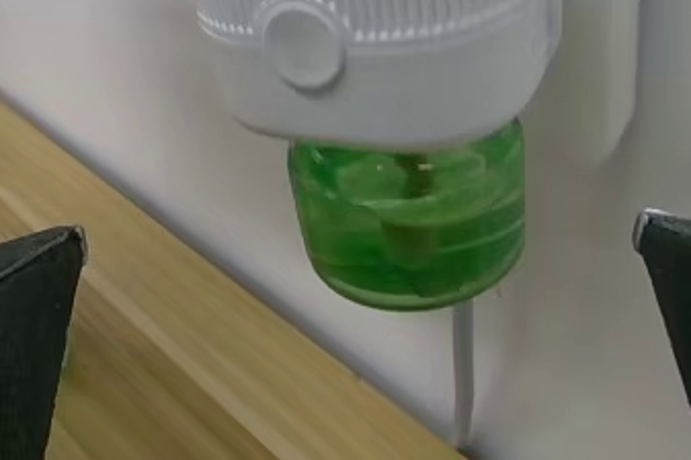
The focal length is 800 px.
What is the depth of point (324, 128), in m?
0.12
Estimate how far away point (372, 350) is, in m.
0.37
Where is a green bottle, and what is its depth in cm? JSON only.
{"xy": [370, 239], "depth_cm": 14.1}
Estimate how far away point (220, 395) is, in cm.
36.6
